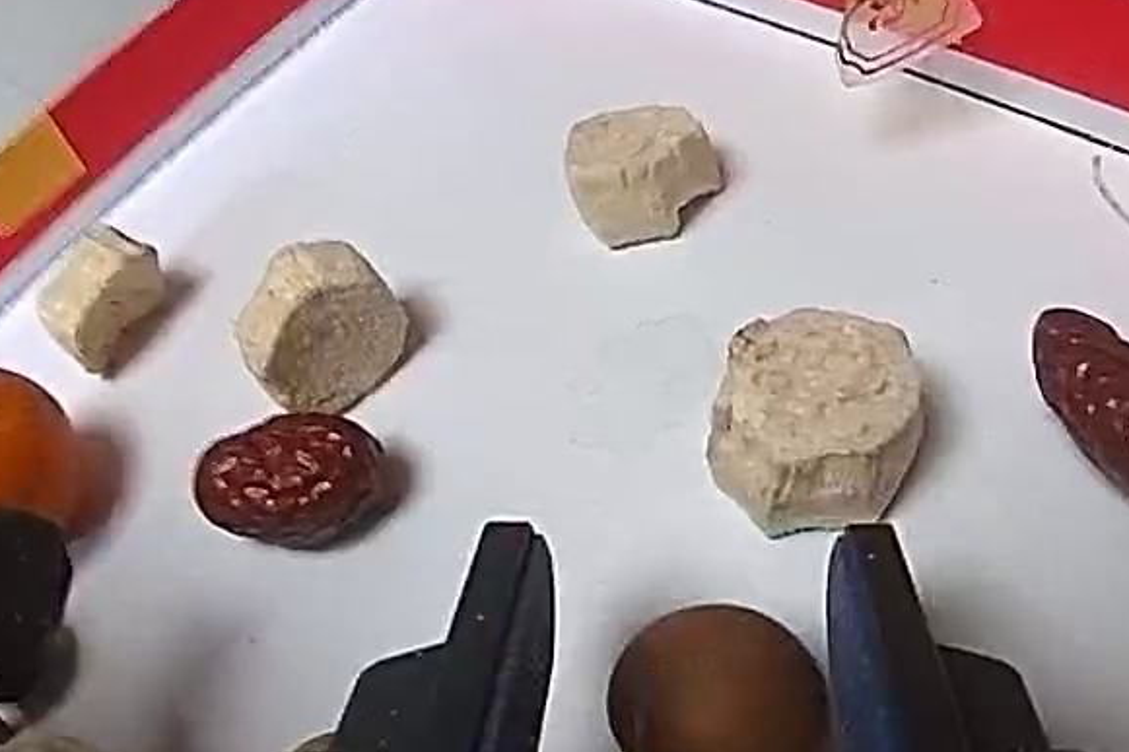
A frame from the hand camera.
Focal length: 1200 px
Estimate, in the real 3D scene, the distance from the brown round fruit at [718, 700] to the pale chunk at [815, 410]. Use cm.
~4.3 centimeters
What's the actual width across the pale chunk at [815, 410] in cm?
~2.6 centimeters
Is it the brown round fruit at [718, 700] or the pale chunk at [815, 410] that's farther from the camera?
the pale chunk
